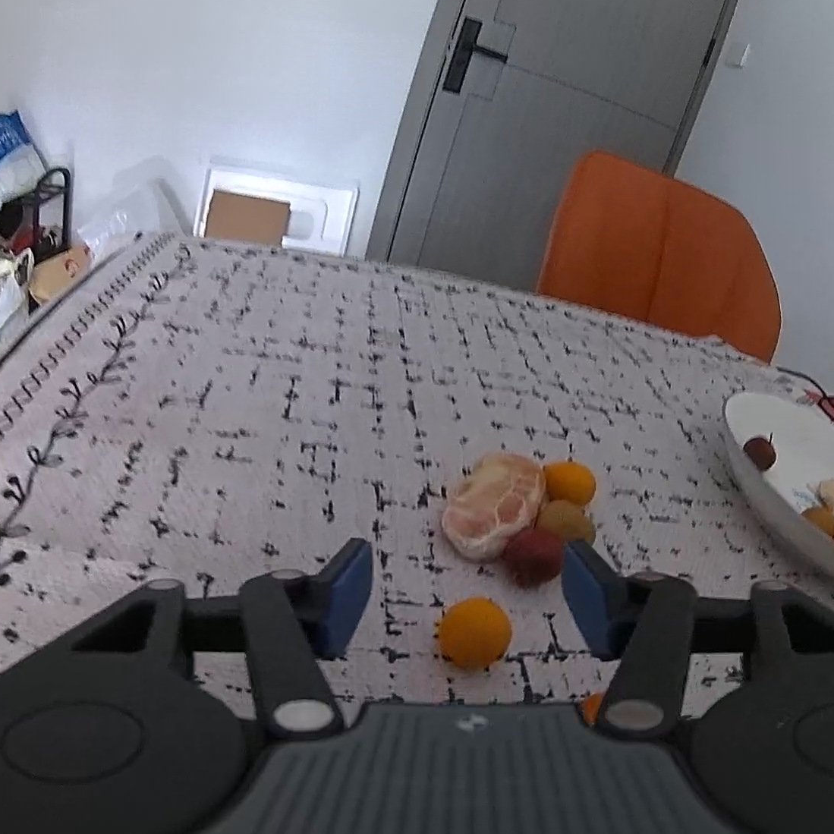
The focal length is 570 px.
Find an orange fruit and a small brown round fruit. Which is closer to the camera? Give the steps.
Orange fruit: pixel (473, 631), depth ≈ 18.0 cm
Small brown round fruit: pixel (760, 445), depth ≈ 36.0 cm
Compare the depths: 18.0 < 36.0
Closer to the camera: orange fruit
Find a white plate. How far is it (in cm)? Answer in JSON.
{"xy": [815, 448], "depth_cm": 39.7}
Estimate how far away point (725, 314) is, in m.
0.857
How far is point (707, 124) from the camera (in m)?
1.491
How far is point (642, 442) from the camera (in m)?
0.348
